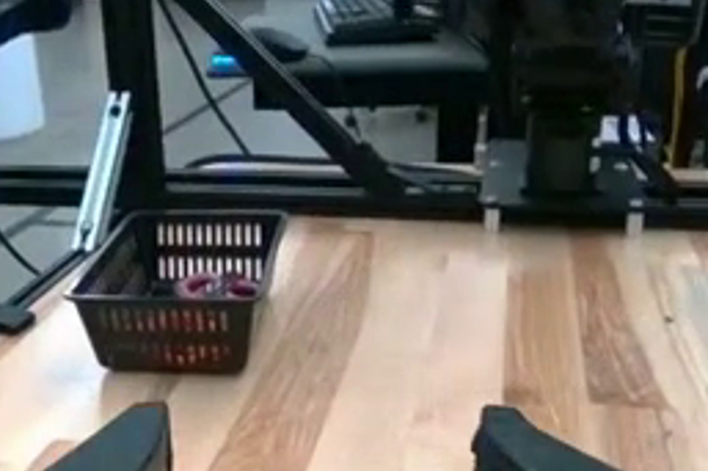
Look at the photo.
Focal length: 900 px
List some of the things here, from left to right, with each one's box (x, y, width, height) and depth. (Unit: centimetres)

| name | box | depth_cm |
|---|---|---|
| black plastic basket | [69, 212, 218, 163] | 50.7 |
| black computer mouse | [251, 28, 60, 35] | 113.2 |

